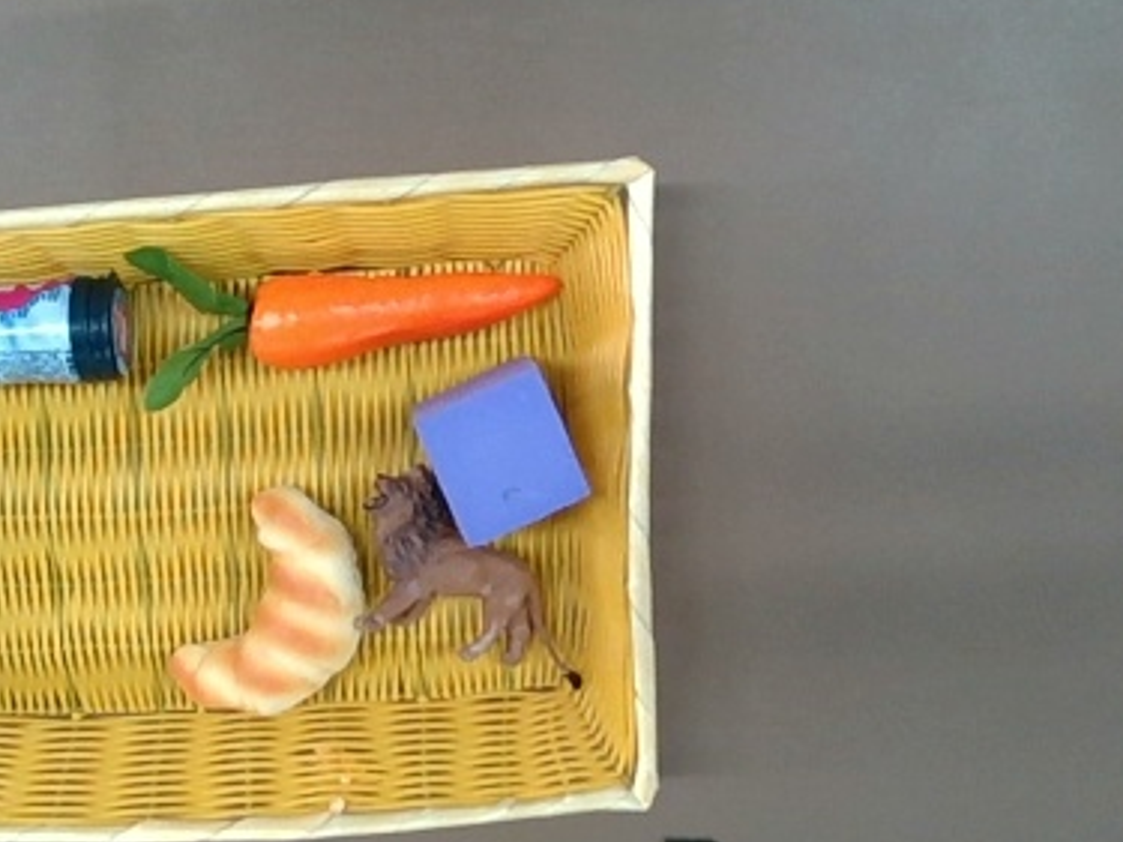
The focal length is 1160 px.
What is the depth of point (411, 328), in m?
0.524
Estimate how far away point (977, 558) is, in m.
0.564
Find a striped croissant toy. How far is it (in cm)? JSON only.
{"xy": [303, 633], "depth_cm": 54.0}
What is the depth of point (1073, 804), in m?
0.584
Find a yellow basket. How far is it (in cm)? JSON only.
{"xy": [4, 549], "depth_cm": 57.3}
